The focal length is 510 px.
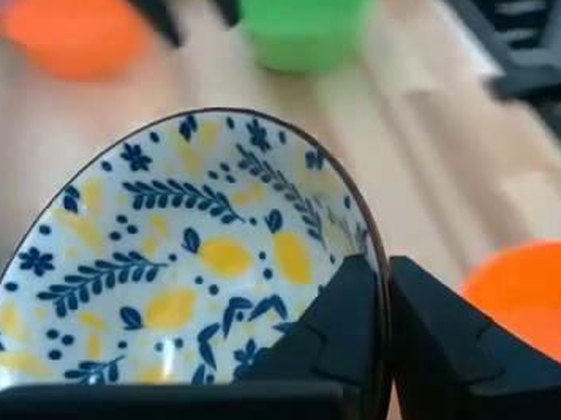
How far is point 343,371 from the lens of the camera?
0.201 feet

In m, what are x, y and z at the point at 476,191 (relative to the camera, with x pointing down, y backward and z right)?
(-0.012, -0.321, 0.128)

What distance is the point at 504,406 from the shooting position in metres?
0.048

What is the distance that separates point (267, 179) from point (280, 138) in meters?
0.016

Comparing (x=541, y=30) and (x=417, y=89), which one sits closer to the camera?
(x=417, y=89)

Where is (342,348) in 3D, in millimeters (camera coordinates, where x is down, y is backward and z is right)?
(18, -67, 8)

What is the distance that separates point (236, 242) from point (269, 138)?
0.122ft

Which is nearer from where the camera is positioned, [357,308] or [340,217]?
[357,308]

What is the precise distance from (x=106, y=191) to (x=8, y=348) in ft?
0.166

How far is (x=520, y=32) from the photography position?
2.077ft

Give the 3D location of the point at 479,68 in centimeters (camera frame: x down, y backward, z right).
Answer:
(-11.3, -39.2, 16.0)

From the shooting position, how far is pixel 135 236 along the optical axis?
165 millimetres

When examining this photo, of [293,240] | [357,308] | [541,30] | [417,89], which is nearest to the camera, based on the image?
[357,308]

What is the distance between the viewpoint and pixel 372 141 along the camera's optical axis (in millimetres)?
362

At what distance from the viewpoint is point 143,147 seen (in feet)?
0.515

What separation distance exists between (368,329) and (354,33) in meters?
0.362

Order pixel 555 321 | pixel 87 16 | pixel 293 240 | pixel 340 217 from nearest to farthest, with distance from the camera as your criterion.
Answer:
pixel 340 217 → pixel 293 240 → pixel 555 321 → pixel 87 16

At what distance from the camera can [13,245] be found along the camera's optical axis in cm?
35.2

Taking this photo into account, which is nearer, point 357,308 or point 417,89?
point 357,308

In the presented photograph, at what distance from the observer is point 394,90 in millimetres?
391

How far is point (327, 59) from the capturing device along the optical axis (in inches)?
15.73

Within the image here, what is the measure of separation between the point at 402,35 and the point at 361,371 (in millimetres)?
419

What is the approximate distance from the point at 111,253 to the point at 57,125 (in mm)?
296
